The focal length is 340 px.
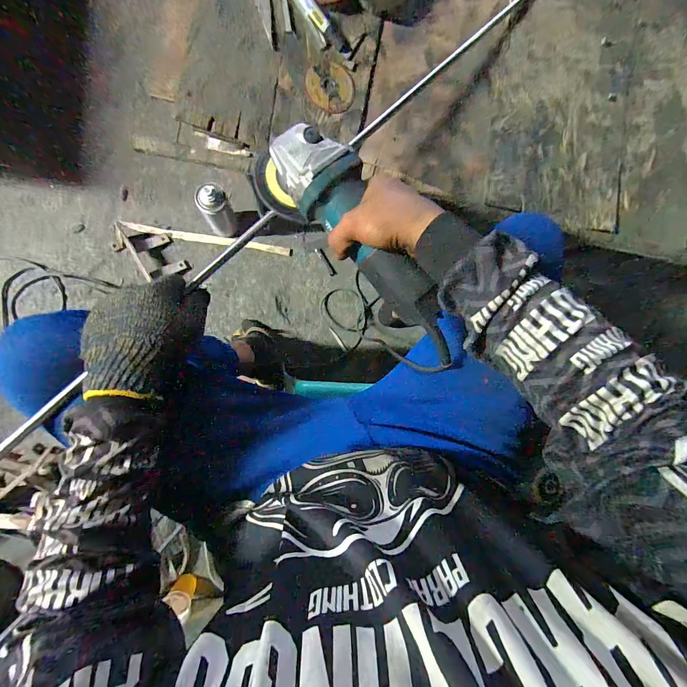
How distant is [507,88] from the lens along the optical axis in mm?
550

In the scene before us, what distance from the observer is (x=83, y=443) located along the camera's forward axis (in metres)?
0.292

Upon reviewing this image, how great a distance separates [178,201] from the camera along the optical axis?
83.7 centimetres

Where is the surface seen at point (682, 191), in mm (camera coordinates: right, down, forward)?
(582, -260, 589)

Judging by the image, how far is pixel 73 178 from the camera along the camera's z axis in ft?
2.637

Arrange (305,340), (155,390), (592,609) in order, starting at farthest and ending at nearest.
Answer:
1. (305,340)
2. (155,390)
3. (592,609)

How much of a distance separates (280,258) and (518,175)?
1.792 feet

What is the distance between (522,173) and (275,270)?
0.569 metres

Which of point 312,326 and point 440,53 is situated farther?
point 312,326

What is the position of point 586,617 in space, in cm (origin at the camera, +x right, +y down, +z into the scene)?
(12.0, 13.6, 17.0)

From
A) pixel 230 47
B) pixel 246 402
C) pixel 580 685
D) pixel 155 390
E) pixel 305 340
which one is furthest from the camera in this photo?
pixel 305 340

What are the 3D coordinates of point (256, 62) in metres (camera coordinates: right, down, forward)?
(-0.115, -0.372, 0.454)

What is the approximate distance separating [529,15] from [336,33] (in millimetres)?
326

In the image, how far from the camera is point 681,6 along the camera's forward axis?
54.5cm

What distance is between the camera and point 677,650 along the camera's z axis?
15.1 centimetres

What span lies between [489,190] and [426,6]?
292mm

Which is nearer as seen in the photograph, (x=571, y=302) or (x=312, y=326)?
(x=571, y=302)

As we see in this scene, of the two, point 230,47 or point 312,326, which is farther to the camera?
point 312,326

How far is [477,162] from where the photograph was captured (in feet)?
1.781

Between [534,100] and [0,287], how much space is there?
3.757 ft

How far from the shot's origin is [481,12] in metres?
0.538

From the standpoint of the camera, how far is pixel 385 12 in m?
0.505

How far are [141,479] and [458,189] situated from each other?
22.00 inches
